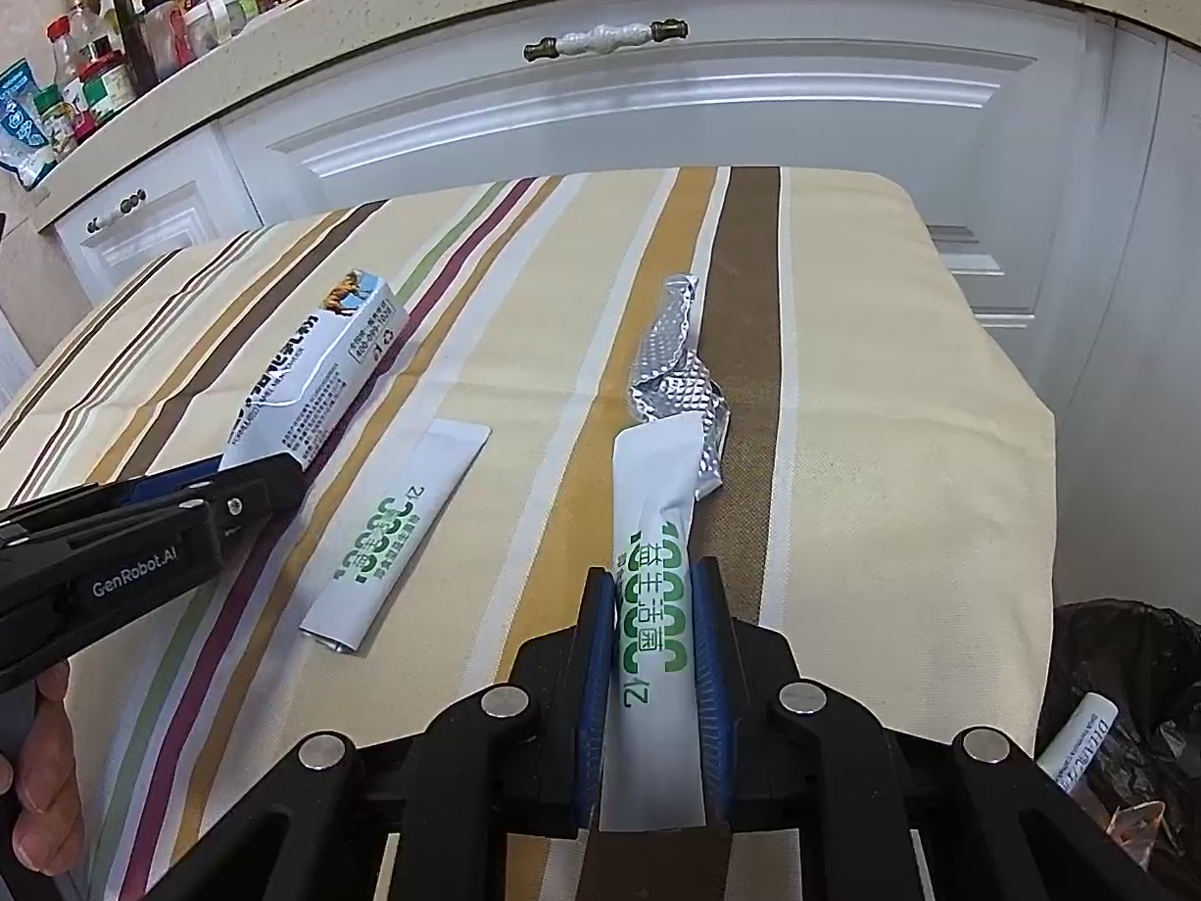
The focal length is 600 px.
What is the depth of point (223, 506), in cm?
14.1
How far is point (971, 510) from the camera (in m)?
0.15
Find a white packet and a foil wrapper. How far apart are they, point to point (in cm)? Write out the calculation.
White packet: at (346, 607), depth ≈ 14.6 cm
Foil wrapper: at (672, 382), depth ≈ 18.6 cm
Offset across the image ≈ 11.1 cm
Depth offset = 18.6 - 14.6 = 4.0 cm
Straight-line distance = √(offset across the image² + depth offset²) = √(11.1² + 4.0²) = 11.8 cm
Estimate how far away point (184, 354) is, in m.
0.30
